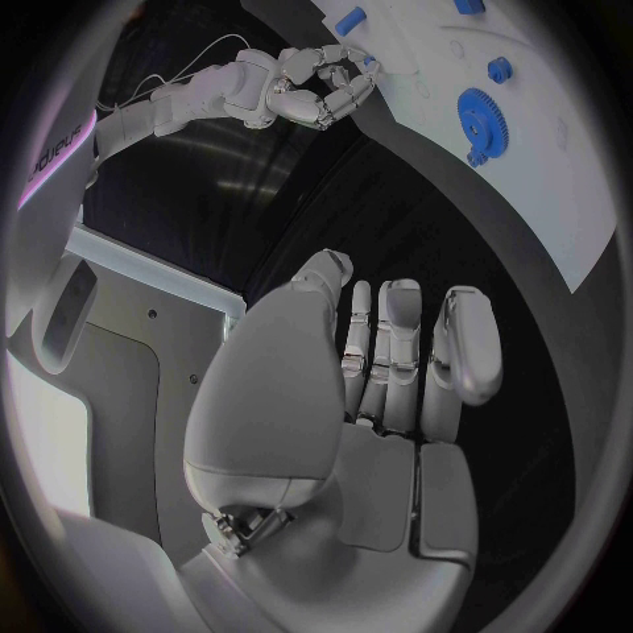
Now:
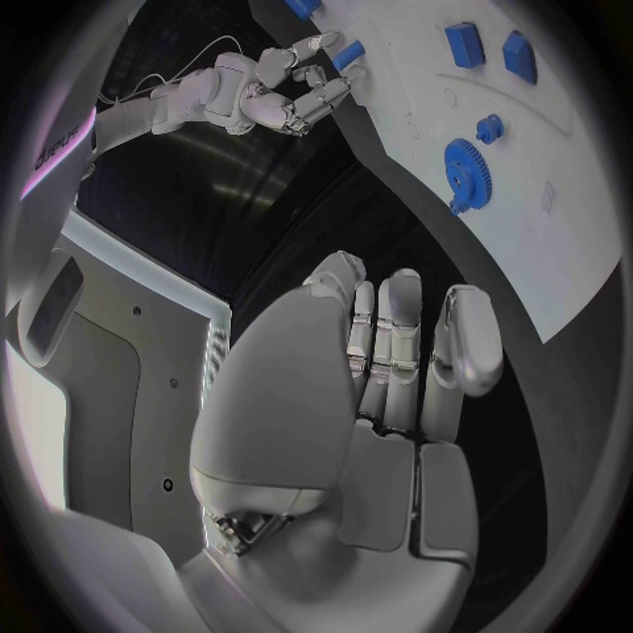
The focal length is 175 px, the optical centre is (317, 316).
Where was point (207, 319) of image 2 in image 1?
[222, 314]
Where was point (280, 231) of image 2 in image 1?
[288, 217]
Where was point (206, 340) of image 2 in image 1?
[222, 335]
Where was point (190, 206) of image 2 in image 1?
[196, 204]
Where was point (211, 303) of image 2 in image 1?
[225, 298]
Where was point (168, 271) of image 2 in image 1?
[179, 272]
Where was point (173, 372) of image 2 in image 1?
[193, 368]
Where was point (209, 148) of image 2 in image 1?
[209, 144]
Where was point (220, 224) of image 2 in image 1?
[228, 218]
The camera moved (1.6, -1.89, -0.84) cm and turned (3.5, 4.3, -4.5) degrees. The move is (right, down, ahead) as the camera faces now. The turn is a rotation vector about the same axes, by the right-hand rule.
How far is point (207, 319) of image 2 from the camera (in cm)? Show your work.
Match in image 1: (222, 314)
Lens distortion: too large to triangulate
Estimated depth ≈ 135.4 cm
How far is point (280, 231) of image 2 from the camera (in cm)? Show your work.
Match in image 1: (288, 217)
Lens distortion: too large to triangulate
Estimated depth ≈ 120.5 cm
